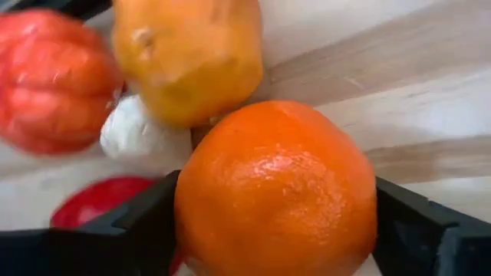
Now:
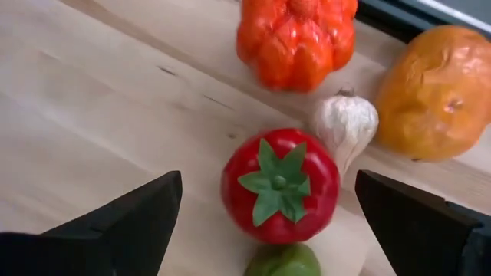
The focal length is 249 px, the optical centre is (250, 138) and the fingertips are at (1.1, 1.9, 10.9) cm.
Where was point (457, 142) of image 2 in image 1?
[190, 78]
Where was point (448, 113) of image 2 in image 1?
[150, 59]
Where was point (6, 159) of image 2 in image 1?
out of view
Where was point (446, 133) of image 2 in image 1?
[170, 81]
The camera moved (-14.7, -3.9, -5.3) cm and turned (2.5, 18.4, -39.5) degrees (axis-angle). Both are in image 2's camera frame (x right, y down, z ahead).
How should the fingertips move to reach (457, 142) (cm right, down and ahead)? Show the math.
In image 1: (190, 78)
Lens distortion: small
With the camera's turn undone = (190, 78) rotated by (-2.5, -18.4, 39.5) degrees = (160, 28)
Disparity in x = 160 - 457 = -297 px
Pixels from centre = 160 - 250 = -90 px
Depth = (focal length · move right - pixels from centre · move ahead) / disparity = (249 · (-14.7) - (-90) · (-5.3)) / (-297) = (-3660.3 - 477) / (-297) = -4137.3 / (-297) = 13.9 cm
Right of the camera = (x - centre x) · depth / focal length = (457 - 250) · 13.9 / 249 = 11.6 cm
Down from the camera = (y - centre y) · depth / focal length = (142 - 138) · 13.9 / 249 = 0.2 cm
Offset = (right, down, depth) - fingertips = (11.6, 0.2, 13.9) - (1.1, 1.9, 10.9) = (10.5, -1.7, 3.0) cm
Between the fingers? no
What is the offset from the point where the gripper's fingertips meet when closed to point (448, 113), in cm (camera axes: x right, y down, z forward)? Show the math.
In image 1: (150, 59)
Lens distortion: small
With the camera's turn undone = (150, 59) rotated by (-2.5, -18.4, 39.5) degrees = (137, -21)
Disparity in x = 137 - 448 = -311 px
Pixels from centre = 137 - 250 = -113 px
Depth = (focal length · move right - pixels from centre · move ahead) / disparity = (249 · (-14.7) - (-113) · (-5.3)) / (-311) = (-3660.3 - 598.9) / (-311) = -4259.2 / (-311) = 13.7 cm
Right of the camera = (x - centre x) · depth / focal length = (448 - 250) · 13.7 / 249 = 10.9 cm
Down from the camera = (y - centre y) · depth / focal length = (113 - 138) · 13.7 / 249 = -1.4 cm
Offset = (right, down, depth) - fingertips = (10.9, -1.4, 13.7) - (1.1, 1.9, 10.9) = (9.8, -3.3, 2.8) cm
Between the fingers? no
